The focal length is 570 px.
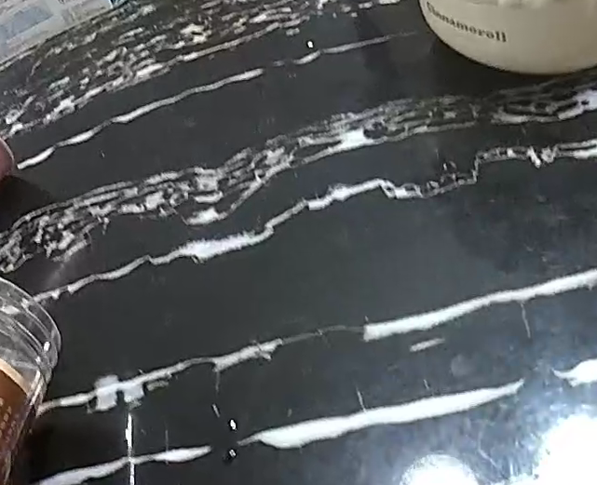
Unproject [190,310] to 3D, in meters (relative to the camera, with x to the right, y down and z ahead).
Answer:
(-0.041, 0.024, 0.213)

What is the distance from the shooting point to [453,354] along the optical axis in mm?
174

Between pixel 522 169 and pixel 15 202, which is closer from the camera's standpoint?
pixel 522 169

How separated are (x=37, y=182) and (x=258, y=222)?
0.148 metres

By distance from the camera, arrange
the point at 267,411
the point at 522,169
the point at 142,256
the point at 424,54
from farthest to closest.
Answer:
the point at 424,54
the point at 142,256
the point at 522,169
the point at 267,411

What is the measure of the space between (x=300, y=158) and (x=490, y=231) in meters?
0.085

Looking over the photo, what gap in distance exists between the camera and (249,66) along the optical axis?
0.948ft

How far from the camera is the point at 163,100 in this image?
11.63 inches

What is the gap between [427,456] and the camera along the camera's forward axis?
15.8 cm

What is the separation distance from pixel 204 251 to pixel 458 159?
0.344 ft

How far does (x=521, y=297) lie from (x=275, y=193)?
10.5 centimetres

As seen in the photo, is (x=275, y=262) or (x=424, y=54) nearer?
(x=275, y=262)

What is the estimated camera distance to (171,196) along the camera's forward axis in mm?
251

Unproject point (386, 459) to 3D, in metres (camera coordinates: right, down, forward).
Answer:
(0.026, 0.065, 0.161)

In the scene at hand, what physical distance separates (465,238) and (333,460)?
89mm

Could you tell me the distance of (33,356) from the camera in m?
0.186

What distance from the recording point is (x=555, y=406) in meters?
0.155

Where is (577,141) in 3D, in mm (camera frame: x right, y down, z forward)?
(108, -46, 209)

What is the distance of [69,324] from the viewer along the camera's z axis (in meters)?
0.230

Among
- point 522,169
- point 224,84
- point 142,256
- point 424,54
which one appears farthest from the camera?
point 224,84

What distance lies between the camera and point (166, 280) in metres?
0.225

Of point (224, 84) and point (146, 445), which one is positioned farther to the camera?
point (224, 84)

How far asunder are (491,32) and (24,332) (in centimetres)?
20.5
